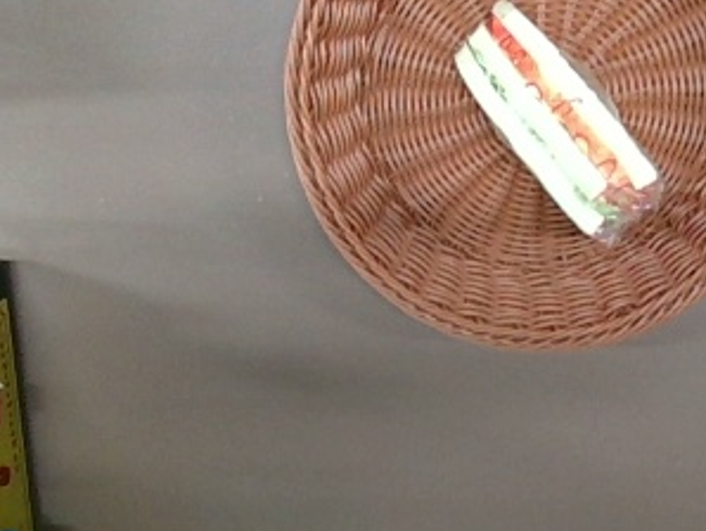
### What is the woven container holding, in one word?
Sandwich

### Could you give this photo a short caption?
A wrapped sandwich sits in a round wicker basket on a plain grey surface.

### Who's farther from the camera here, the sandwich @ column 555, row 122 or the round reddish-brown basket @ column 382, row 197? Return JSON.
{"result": "round reddish-brown basket"}

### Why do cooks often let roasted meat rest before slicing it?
Resting helps the meat hold on to its juices when it is cut.

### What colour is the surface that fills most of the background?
Grey

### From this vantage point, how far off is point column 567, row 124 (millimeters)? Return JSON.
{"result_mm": 472}

